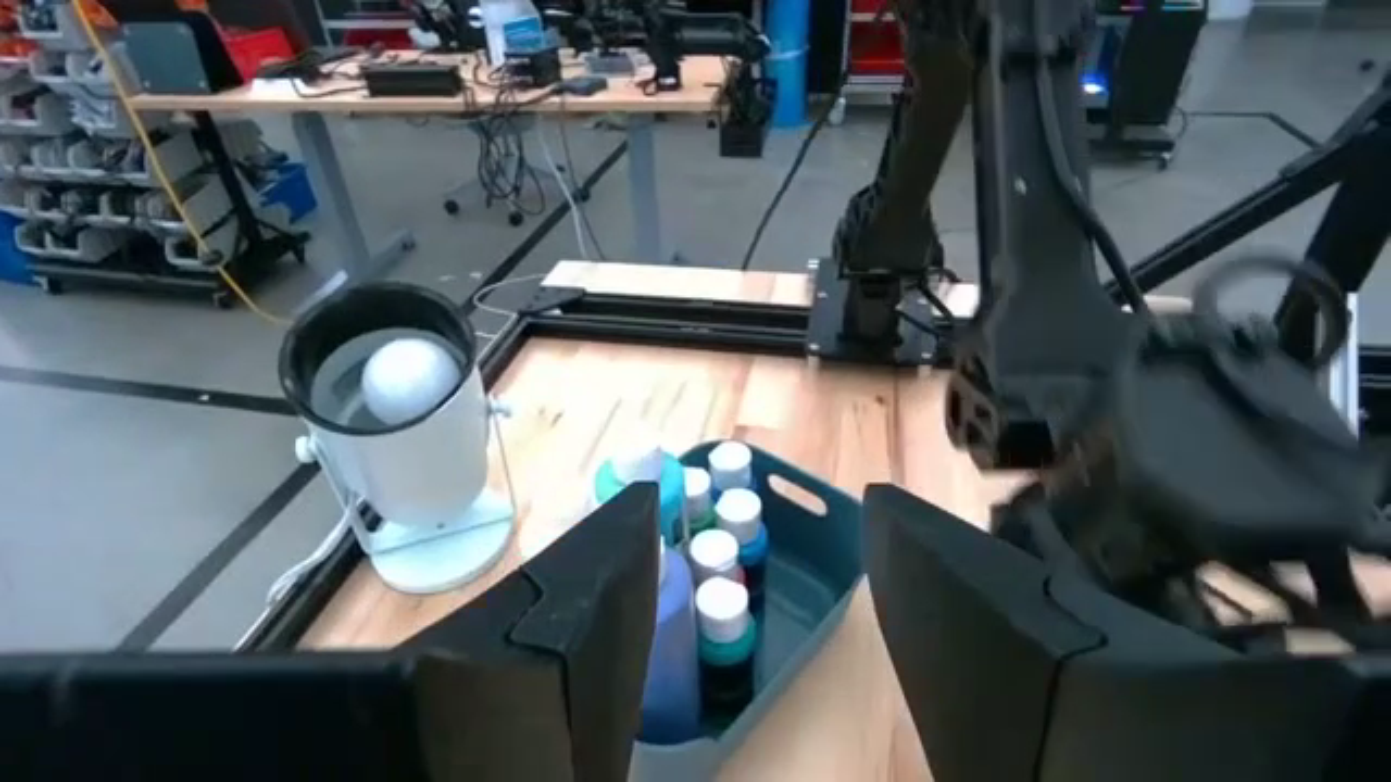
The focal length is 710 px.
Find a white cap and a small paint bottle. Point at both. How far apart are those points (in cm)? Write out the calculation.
White cap: pixel (722, 596), depth: about 36.4 cm
Small paint bottle: pixel (742, 507), depth: about 41.5 cm
Offset across the image: about 4.0 cm
Depth offset = 41.5 - 36.4 = 5.1 cm
Straight-line distance = sqrt(offset across the image^2 + depth offset^2) = sqrt(4.0^2 + 5.1^2) = 6.5 cm
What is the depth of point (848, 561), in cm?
46.1
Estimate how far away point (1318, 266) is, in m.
0.568
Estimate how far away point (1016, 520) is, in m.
0.266
